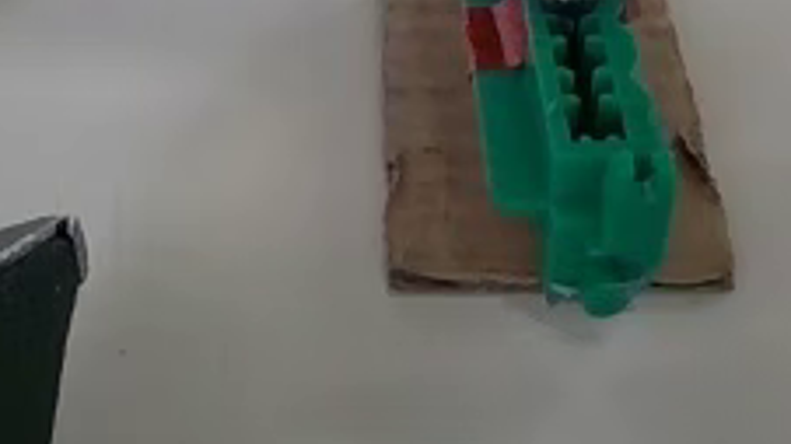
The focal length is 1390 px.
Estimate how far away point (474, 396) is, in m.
0.104
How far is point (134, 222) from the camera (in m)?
0.114
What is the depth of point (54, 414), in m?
0.100
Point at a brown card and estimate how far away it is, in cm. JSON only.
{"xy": [449, 242], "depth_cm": 11.2}
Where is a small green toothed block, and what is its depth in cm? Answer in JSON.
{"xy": [579, 166], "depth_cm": 10.1}
